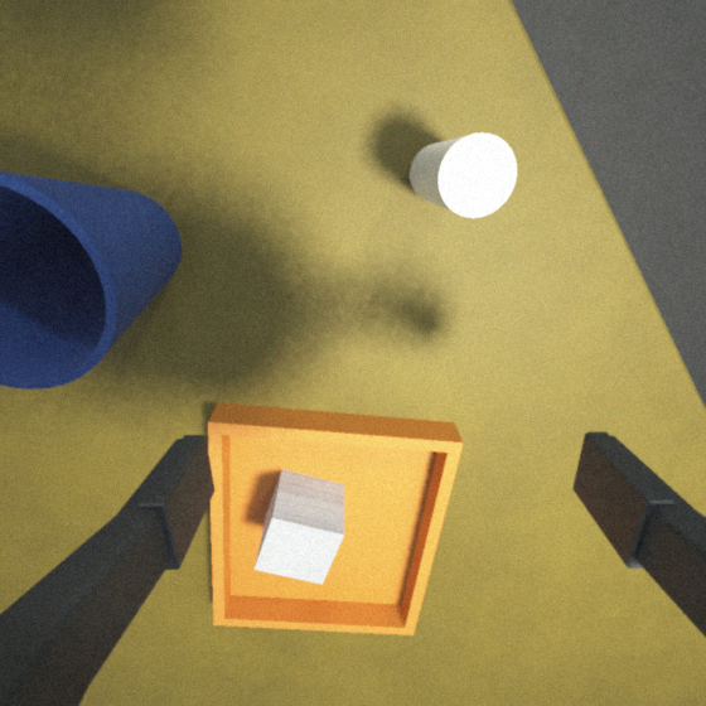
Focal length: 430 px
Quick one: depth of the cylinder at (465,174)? 13.2 cm.
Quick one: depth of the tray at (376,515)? 26.6 cm.
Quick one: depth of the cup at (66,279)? 18.0 cm.
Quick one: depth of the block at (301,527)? 21.8 cm.
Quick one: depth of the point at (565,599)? 30.6 cm.
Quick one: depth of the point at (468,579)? 29.5 cm.
